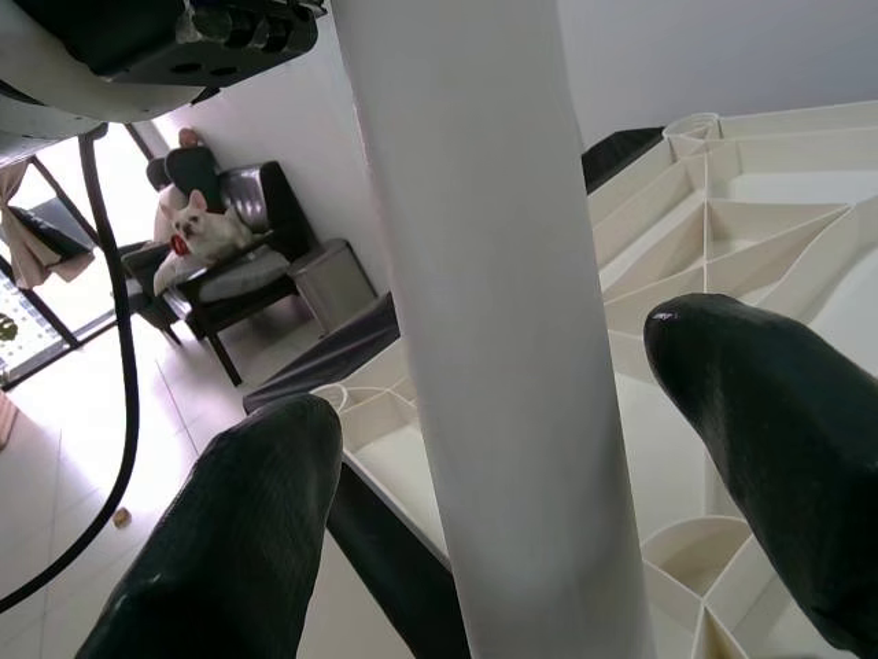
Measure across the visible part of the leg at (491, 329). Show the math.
Physical size ≈ 3.4 cm
Edges: (405, 344), (604, 310)
Apparent size = √((604 - 405)² + (344 - 310)²) = 202 px
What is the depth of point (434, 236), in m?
0.085
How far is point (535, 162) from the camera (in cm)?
8.5
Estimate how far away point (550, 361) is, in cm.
8.6
